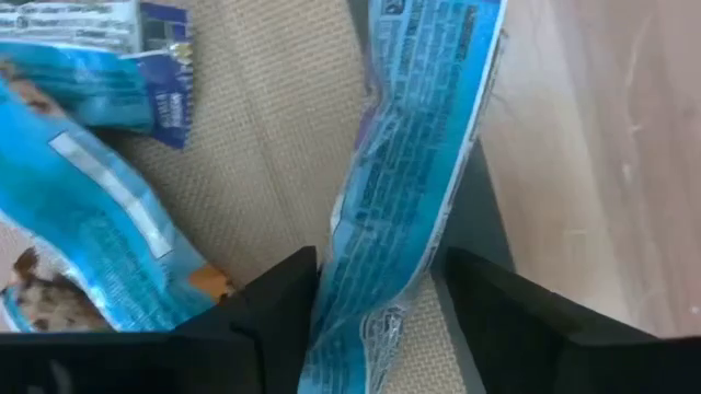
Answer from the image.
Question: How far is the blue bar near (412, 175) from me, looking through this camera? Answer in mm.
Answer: 83 millimeters

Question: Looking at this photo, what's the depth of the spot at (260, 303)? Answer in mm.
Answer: 68 millimeters

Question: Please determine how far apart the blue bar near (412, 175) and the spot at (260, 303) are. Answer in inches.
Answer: 1.7 inches

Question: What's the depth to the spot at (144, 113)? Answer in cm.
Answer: 10.9 centimeters

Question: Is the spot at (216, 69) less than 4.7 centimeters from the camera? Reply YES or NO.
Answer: NO

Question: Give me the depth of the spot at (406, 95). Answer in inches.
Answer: 3.2 inches

